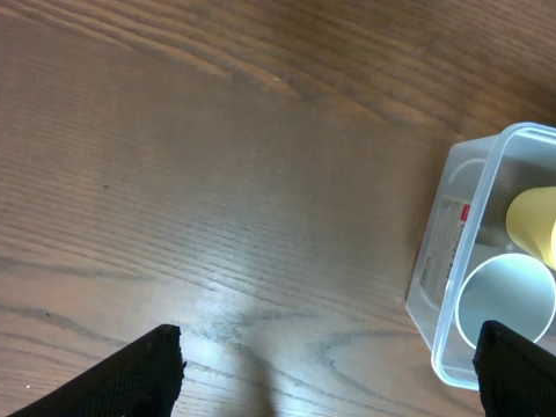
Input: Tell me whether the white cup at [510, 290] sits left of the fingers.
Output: No.
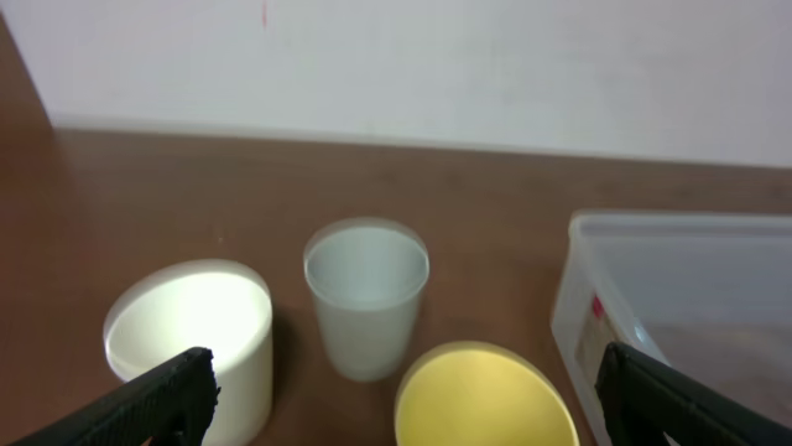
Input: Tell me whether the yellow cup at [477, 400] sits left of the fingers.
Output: No.
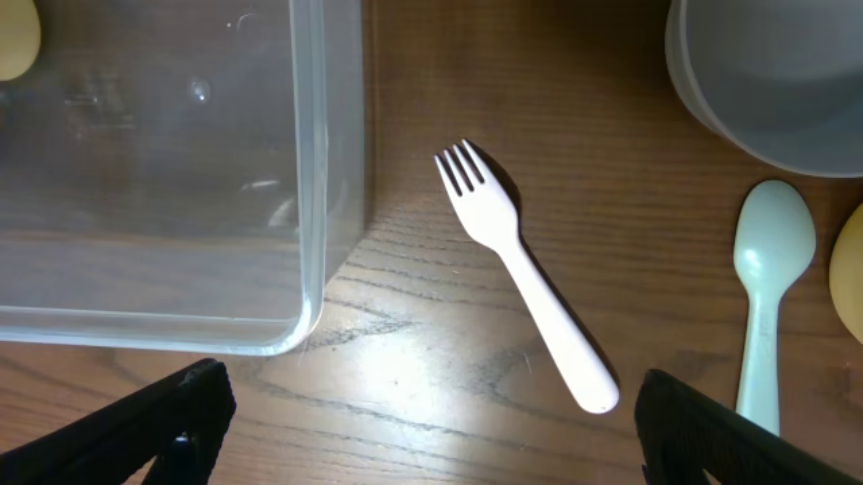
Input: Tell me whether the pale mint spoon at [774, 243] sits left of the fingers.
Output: No.
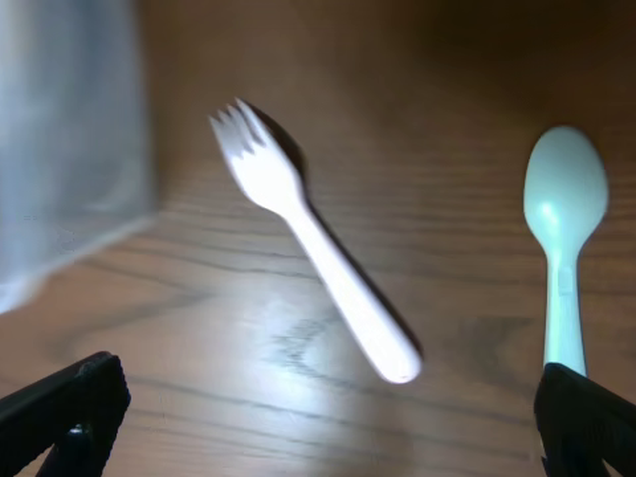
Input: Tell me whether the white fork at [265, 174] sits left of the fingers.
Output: Yes.
